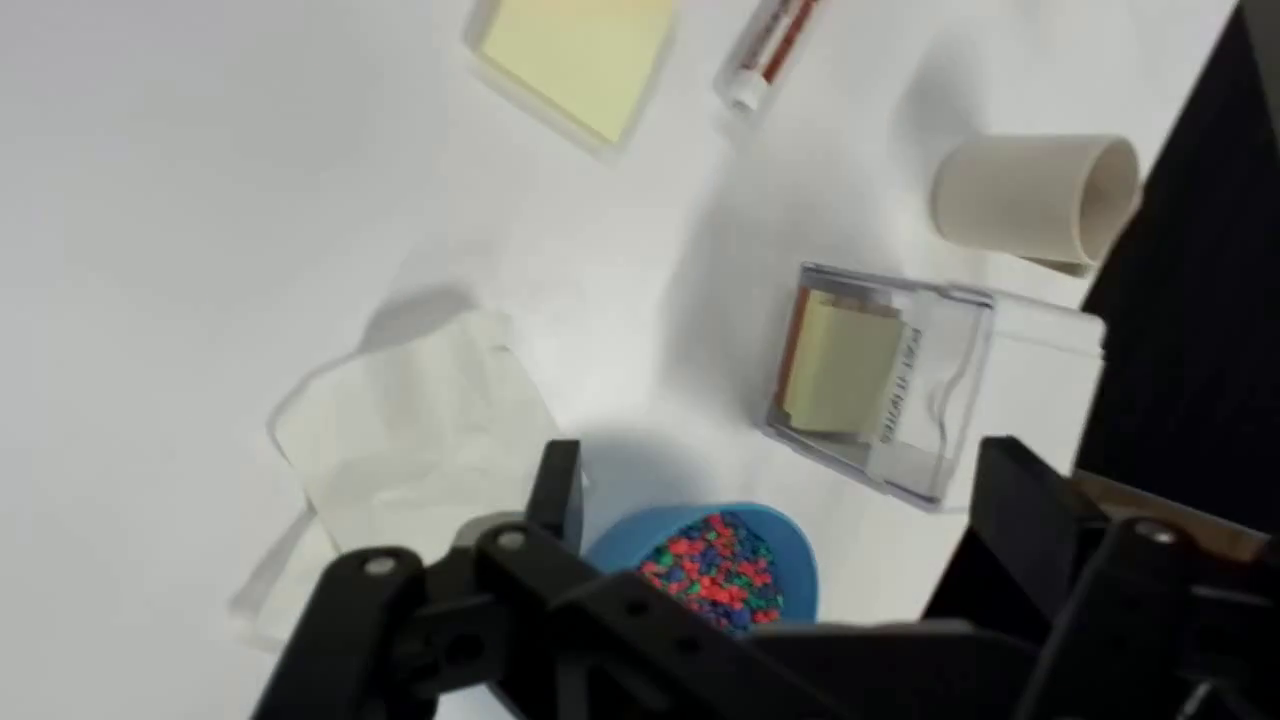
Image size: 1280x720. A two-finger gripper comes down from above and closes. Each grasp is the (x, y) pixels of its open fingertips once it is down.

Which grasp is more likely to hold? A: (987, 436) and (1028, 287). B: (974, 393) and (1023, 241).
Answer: A

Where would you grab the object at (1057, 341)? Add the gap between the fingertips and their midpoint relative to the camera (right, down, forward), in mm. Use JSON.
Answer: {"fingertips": [[981, 432], [1022, 284]], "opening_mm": 88, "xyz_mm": [205, -4, 423]}

